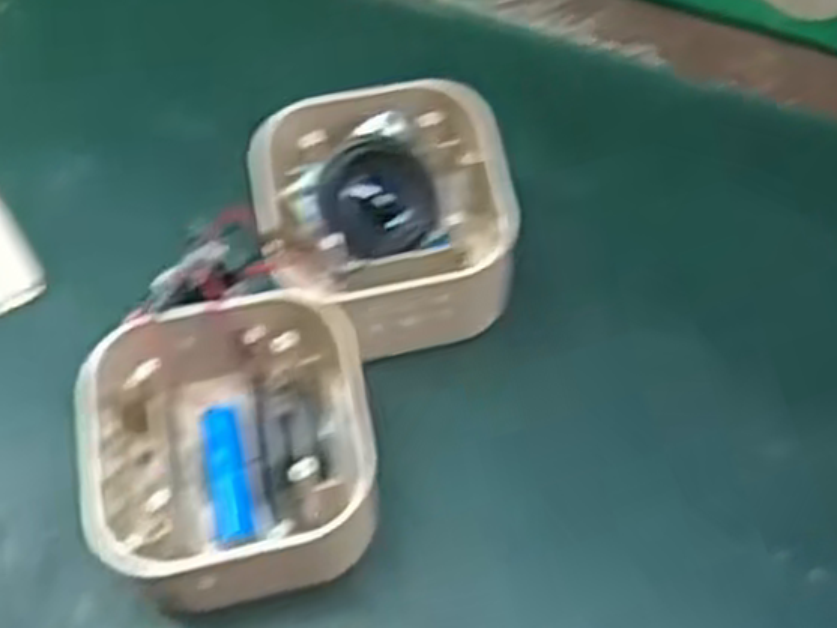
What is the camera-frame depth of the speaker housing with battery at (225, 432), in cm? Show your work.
Opposite edges: (225, 298), (225, 607)
Physical span across the view ≈ 10.6 cm
Span in pixels = 607 - 298 = 309 px
Focal length ≈ 1190 px
Depth = focal length × physical span / span in pixels = 1190 × 10.6 / 309 = 40.8 cm
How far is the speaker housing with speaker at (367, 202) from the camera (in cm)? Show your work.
Opposite edges: (383, 84), (383, 358)
Physical span across the view ≈ 10.6 cm
Span in pixels = 358 - 84 = 274 px
Depth = focal length × physical span / span in pixels = 1190 × 10.6 / 274 = 46.0 cm
